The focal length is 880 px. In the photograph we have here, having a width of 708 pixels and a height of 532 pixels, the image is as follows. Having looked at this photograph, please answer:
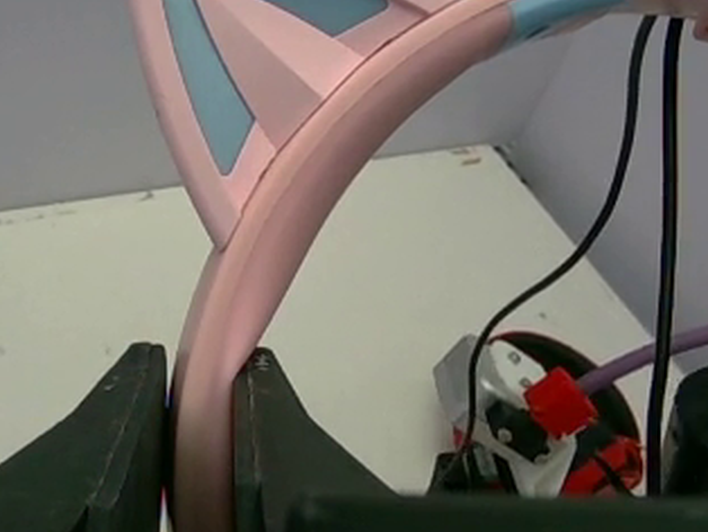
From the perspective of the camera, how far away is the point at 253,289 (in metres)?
0.130

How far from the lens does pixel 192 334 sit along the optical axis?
5.08 inches

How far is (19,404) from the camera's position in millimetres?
674

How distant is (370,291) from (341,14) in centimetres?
74.3

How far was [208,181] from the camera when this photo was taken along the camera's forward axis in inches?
5.18

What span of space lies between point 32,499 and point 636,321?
0.944m

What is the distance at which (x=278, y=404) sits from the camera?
11.2cm

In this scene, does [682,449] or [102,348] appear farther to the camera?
[102,348]

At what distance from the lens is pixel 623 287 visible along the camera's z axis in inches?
40.34

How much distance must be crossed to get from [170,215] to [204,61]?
2.477 ft

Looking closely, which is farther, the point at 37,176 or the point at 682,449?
the point at 37,176

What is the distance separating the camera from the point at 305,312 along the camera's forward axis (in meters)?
0.834

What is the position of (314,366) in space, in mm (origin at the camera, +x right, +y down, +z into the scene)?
(-37, 90, 793)

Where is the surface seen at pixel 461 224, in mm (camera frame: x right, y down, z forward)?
(115, -46, 992)

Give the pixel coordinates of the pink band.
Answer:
(285, 197)

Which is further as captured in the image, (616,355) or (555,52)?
(555,52)

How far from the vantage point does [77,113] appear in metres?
0.772

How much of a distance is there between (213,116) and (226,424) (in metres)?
0.046
